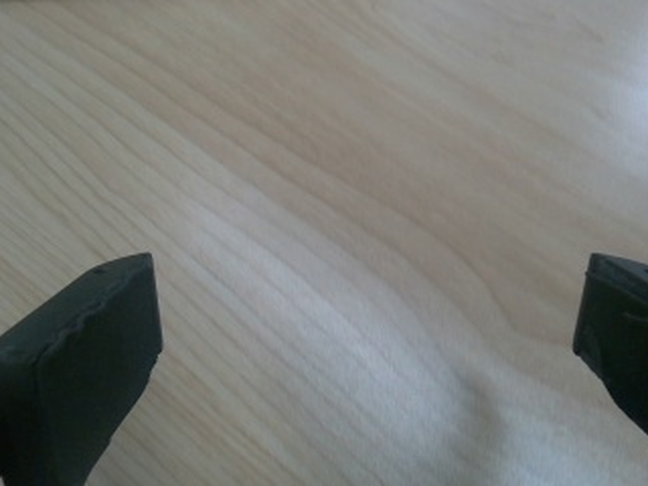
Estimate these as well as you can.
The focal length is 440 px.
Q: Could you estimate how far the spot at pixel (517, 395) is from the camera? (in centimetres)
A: It's roughly 12.4 centimetres from the lens.
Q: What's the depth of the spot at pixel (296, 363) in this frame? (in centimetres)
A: That's 12.9 centimetres.
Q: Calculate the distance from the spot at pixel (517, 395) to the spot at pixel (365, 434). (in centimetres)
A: Around 4.5 centimetres, point to point.
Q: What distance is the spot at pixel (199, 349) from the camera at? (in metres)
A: Around 0.131 metres.
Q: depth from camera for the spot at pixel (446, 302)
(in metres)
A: 0.139 metres or so.
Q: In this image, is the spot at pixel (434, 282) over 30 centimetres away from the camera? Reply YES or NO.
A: NO
